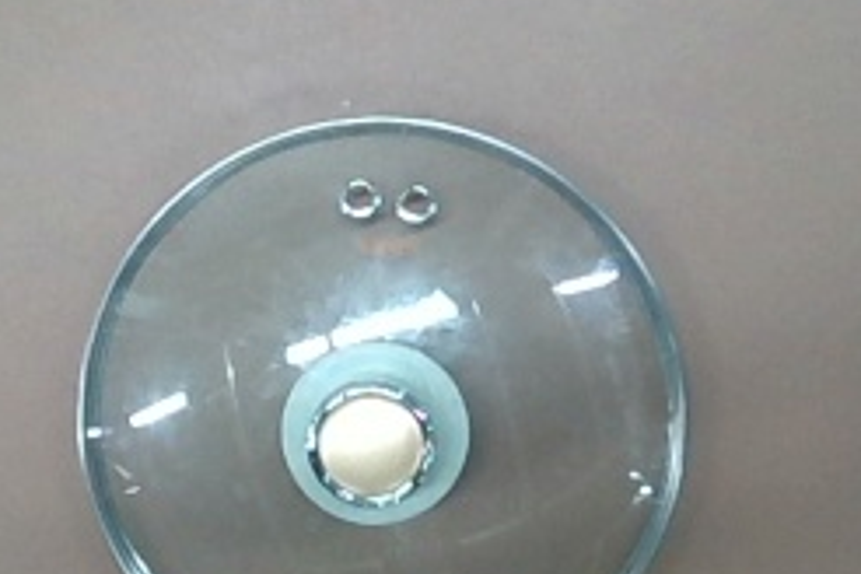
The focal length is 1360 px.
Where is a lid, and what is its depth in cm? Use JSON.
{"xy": [386, 386], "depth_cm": 50.7}
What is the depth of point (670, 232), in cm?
52.7
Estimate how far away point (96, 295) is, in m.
0.547
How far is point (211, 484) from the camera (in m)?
0.551
